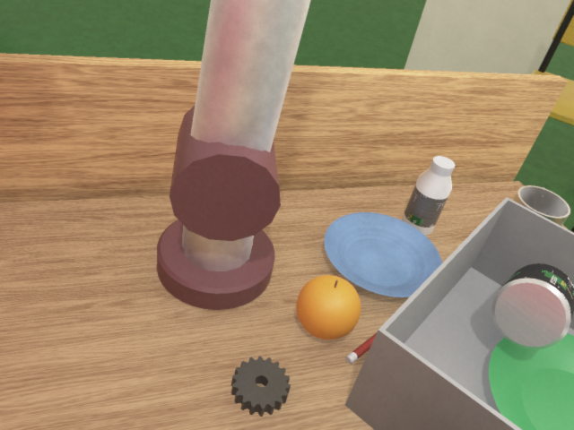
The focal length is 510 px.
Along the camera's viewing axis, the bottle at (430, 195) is 70 cm out.
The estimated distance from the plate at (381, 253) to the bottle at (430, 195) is 10 cm.
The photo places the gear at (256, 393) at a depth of 49 cm.
